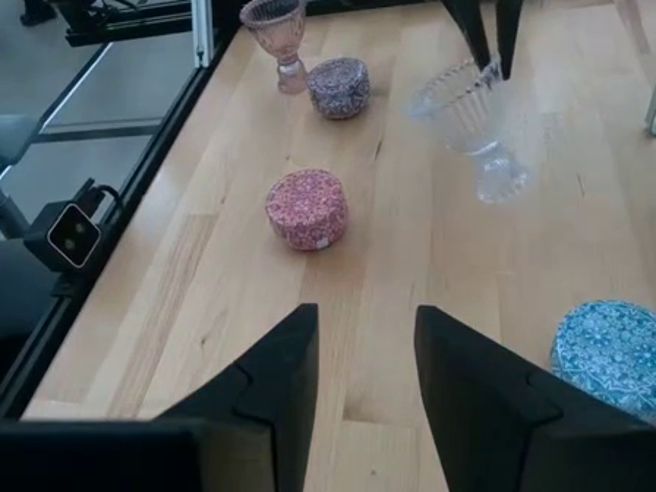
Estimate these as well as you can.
Q1. I'd like to know which is nearer the camera: pixel (100, 233) or pixel (79, 27).
[A] pixel (79, 27) [B] pixel (100, 233)
A1. [B]

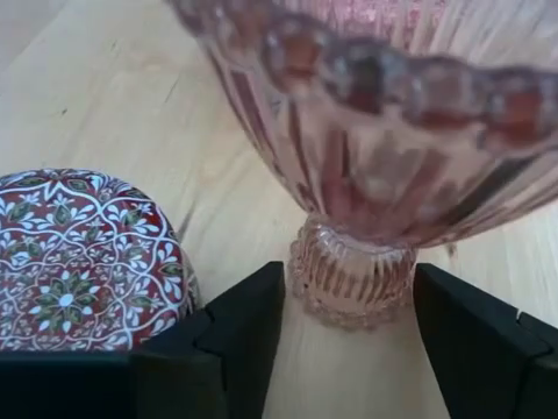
Q2. I'd like to know which is nearer the camera: pixel (54, 101) or pixel (529, 267).
[A] pixel (54, 101) [B] pixel (529, 267)
A2. [B]

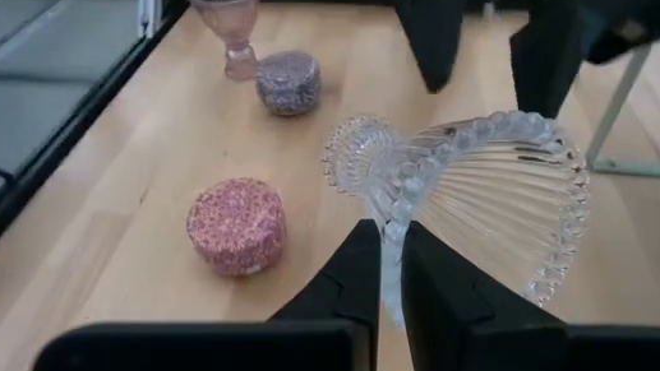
Q3. I'd like to know which is nearer the camera: pixel (419, 328) or pixel (187, 250).
[A] pixel (419, 328) [B] pixel (187, 250)
A3. [A]

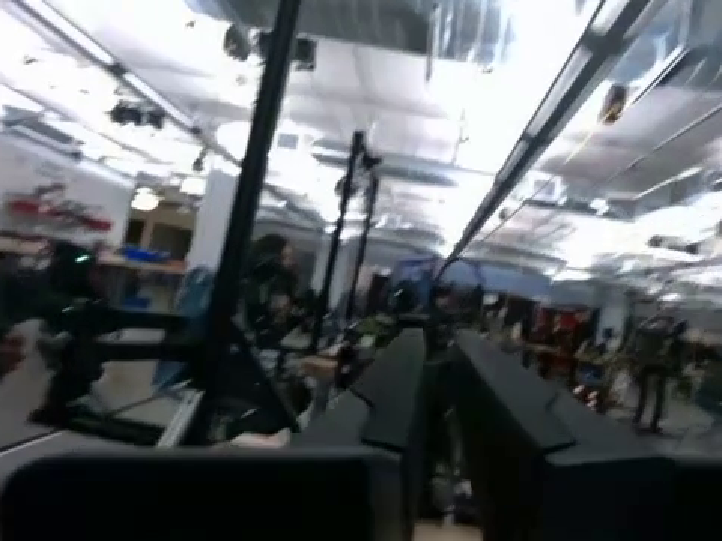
Q4. I'd like to know which is nearer the camera: pixel (322, 96) or pixel (44, 271).
[A] pixel (322, 96) [B] pixel (44, 271)
A4. [B]

